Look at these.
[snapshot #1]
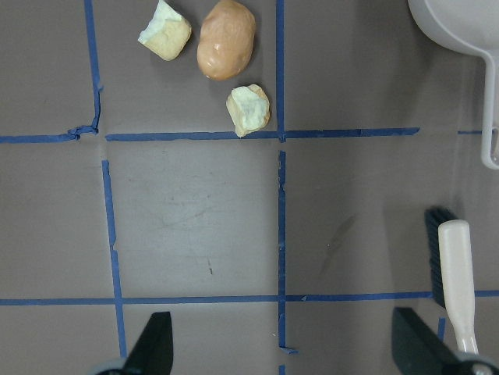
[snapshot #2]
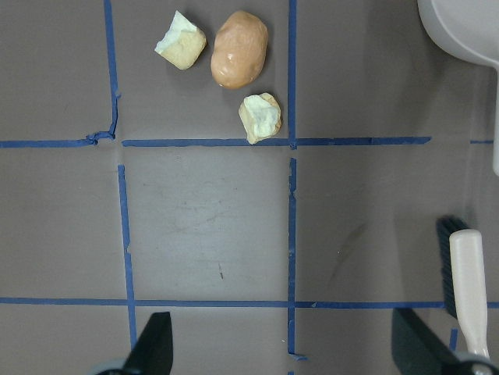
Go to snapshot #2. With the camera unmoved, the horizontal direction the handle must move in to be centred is left.
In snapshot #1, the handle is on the right.
